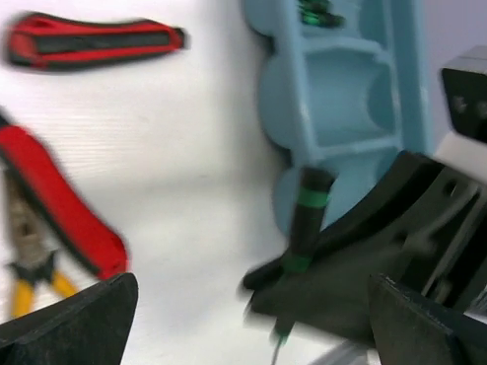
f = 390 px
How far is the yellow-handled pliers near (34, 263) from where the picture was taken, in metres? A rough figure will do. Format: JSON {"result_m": 0.28}
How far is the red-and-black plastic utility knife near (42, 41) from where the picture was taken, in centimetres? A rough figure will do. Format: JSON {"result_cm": 27}
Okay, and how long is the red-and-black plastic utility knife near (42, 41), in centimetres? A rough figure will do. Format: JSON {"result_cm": 14}
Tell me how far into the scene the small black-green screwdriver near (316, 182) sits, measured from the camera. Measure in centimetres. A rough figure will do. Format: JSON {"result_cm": 18}
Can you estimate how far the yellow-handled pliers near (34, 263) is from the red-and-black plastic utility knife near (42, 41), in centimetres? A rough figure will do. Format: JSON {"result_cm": 16}
